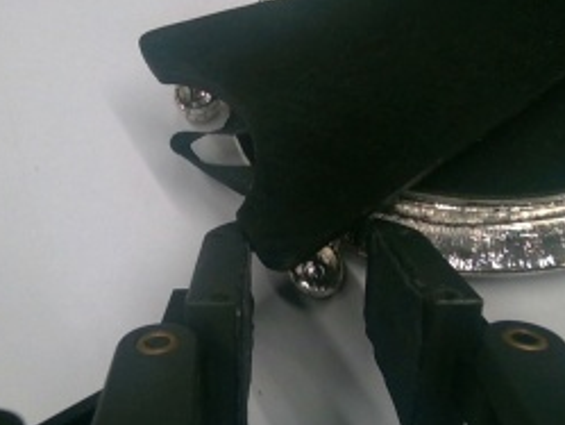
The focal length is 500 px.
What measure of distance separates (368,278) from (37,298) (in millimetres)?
78

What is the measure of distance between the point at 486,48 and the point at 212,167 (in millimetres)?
72

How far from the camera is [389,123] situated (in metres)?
0.11

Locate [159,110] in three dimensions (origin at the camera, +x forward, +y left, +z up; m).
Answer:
(0.138, 0.034, 0.029)

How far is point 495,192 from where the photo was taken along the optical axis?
11.5cm

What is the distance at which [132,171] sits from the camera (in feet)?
0.43

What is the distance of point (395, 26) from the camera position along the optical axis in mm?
121

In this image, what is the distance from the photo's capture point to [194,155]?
0.13 m

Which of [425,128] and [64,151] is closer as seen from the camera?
[425,128]

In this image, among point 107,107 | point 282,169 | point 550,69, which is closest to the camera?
point 282,169

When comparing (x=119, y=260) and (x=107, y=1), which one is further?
(x=107, y=1)

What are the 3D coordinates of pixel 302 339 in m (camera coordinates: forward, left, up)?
(0.110, -0.004, -0.029)

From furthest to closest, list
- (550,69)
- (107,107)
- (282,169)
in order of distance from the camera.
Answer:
(107,107), (550,69), (282,169)

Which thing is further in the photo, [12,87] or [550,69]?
[12,87]

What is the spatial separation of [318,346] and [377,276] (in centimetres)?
3.1

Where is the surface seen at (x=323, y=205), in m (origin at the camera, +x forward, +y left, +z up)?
(0.093, -0.008, 0.001)

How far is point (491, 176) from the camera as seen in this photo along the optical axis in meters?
0.12

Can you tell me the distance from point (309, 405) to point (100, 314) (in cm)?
5.2

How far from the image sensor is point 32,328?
0.11 m

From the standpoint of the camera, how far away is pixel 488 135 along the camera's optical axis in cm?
11.8

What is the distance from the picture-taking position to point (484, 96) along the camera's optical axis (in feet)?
0.37

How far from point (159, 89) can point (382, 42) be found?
0.206 feet

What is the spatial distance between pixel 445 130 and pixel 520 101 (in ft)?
0.06
